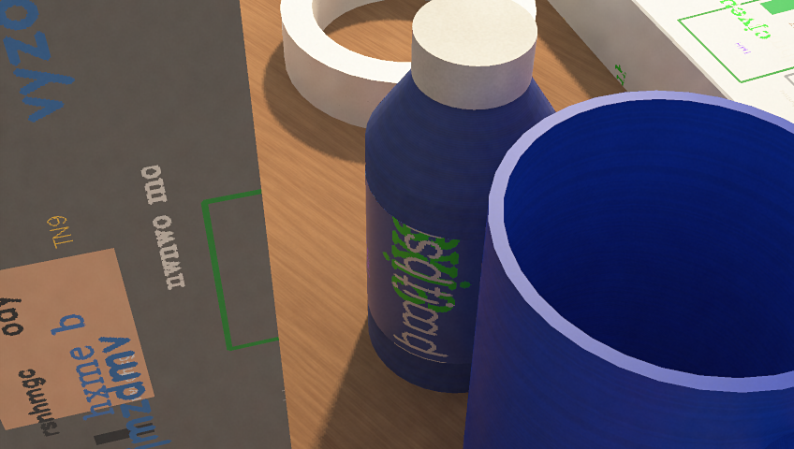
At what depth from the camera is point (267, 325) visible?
0.512 ft

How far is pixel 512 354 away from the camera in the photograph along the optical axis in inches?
8.21

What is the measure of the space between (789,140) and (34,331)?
0.163 metres

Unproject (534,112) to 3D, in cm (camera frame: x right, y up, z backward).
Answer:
(3.4, 2.8, -26.1)

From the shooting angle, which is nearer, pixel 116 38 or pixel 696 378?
pixel 116 38

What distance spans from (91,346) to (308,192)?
0.229 metres

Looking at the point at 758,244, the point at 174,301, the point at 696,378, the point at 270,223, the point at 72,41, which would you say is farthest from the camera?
the point at 270,223

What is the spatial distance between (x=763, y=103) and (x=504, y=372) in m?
0.183

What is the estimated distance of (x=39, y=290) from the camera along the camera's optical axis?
0.452 ft

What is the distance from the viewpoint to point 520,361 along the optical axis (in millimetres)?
207

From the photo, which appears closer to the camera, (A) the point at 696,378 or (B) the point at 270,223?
(A) the point at 696,378

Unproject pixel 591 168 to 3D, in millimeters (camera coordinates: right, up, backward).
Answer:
(46, 13, -247)

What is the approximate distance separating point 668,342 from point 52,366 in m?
0.190

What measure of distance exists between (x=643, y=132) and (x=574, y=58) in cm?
19.5

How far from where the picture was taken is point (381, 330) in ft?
1.029

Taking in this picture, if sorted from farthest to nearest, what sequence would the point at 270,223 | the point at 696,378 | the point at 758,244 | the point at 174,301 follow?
the point at 270,223
the point at 758,244
the point at 696,378
the point at 174,301

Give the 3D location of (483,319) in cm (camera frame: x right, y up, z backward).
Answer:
(1.8, -2.0, -22.3)

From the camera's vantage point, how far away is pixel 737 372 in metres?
0.279

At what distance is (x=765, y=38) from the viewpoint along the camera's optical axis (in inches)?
14.83

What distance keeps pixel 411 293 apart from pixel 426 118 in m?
0.055

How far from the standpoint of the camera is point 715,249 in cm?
26.2

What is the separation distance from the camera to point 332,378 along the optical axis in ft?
1.050

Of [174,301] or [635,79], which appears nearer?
[174,301]
